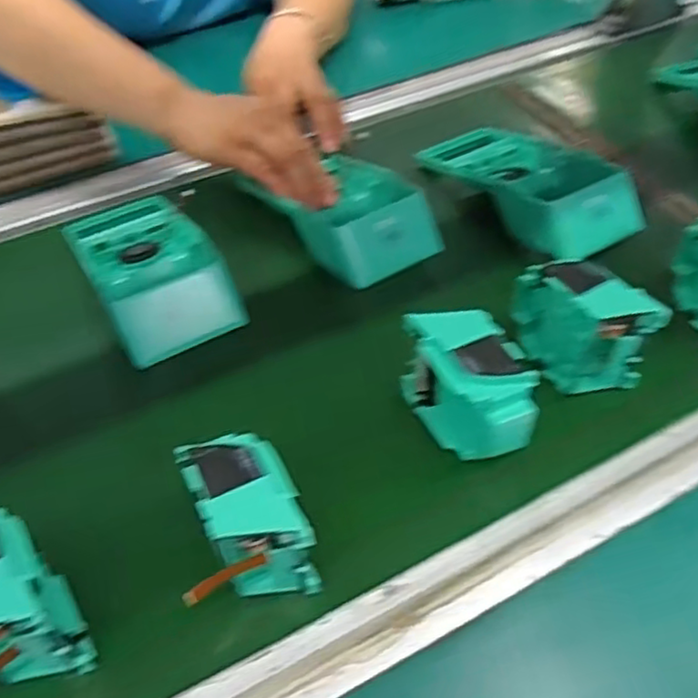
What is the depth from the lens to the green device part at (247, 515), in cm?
34.4
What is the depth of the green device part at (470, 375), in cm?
39.2
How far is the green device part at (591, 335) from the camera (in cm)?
42.7
